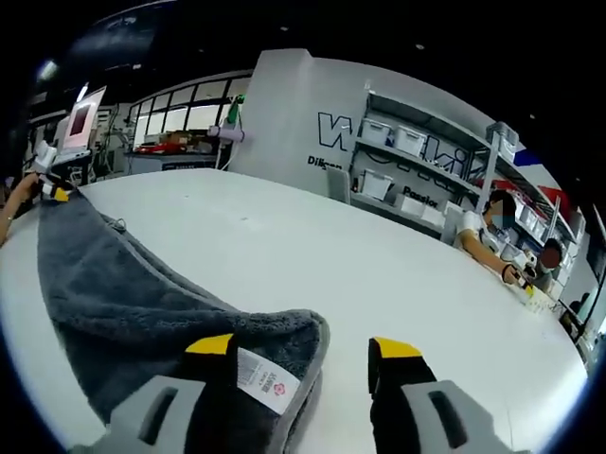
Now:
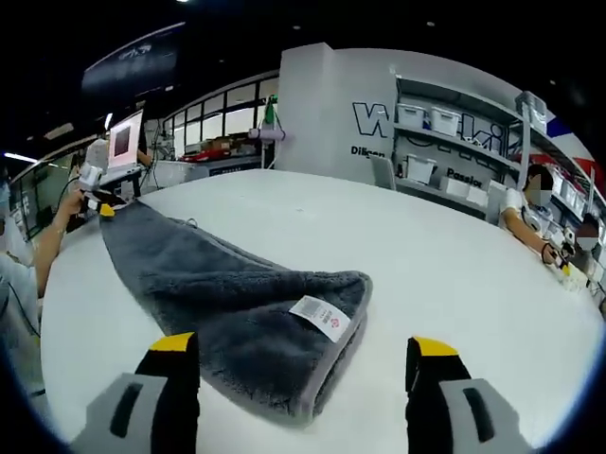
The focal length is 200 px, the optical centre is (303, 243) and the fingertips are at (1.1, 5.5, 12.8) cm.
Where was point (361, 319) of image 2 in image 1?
[314, 379]
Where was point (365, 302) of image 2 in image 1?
[320, 356]
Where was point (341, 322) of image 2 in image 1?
[287, 387]
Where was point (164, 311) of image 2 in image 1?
[70, 350]
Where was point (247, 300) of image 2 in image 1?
[161, 349]
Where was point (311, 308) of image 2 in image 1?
[246, 371]
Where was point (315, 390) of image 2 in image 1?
out of view
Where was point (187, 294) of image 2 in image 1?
[91, 333]
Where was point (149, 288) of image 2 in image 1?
[54, 316]
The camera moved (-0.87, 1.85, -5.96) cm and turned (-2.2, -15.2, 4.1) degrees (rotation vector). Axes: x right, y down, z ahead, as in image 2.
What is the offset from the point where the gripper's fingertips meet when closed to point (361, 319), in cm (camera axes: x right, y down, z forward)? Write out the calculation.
In image 1: (314, 379)
Lens distortion: too large to triangulate
Estimated depth ≈ 17.6 cm
Right of the camera ≈ 5.5 cm
Down from the camera ≈ 7.3 cm
Offset = (right, down, depth) − fingertips = (5.5, 7.3, 17.6) − (1.1, 5.5, 12.8) = (4.4, 1.8, 4.8) cm
Between the fingers? no
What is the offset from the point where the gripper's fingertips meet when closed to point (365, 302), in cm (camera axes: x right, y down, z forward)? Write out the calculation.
In image 1: (320, 356)
Lens distortion: too large to triangulate
Estimated depth ≈ 18.6 cm
Right of the camera ≈ 6.2 cm
Down from the camera ≈ 5.9 cm
Offset = (right, down, depth) − fingertips = (6.2, 5.9, 18.6) − (1.1, 5.5, 12.8) = (5.1, 0.4, 5.8) cm
Between the fingers? no
